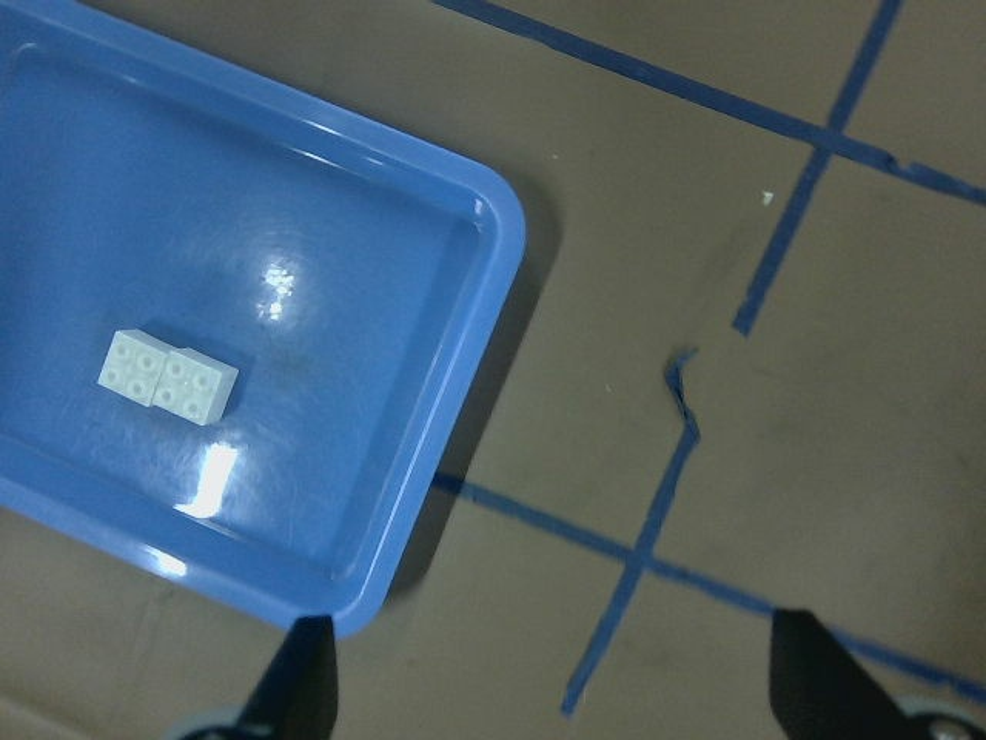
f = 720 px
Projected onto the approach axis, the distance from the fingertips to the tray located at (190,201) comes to 25 centimeters.
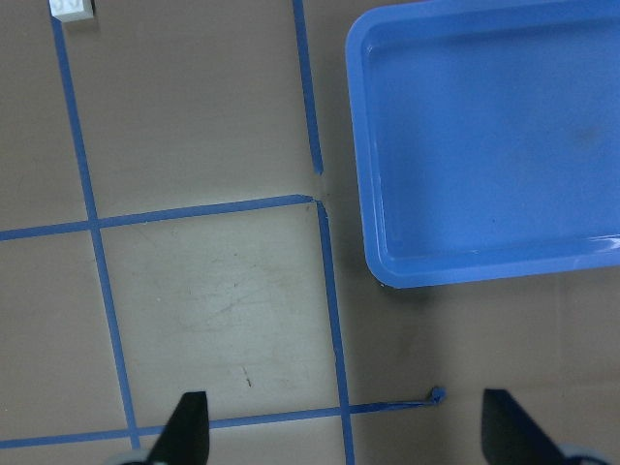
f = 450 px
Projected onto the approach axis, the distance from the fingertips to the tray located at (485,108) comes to 31 centimeters.
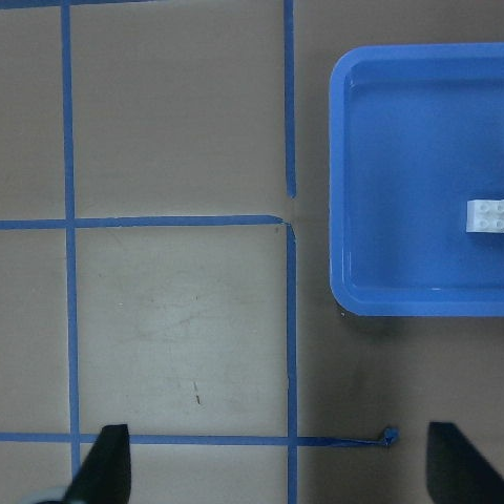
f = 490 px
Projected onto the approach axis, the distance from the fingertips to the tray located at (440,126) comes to 37 centimeters.
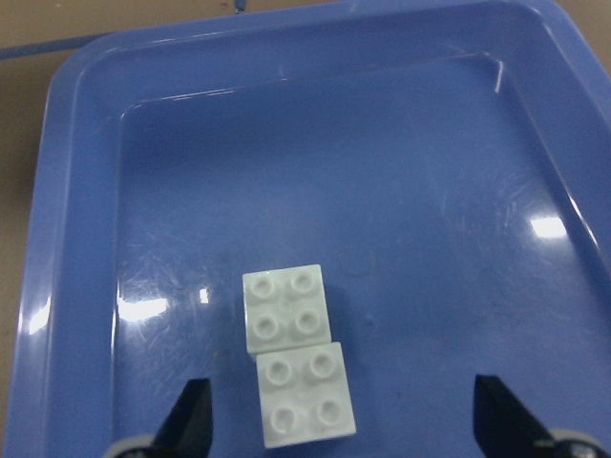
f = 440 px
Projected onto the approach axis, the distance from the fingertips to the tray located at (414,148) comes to 8 centimeters.
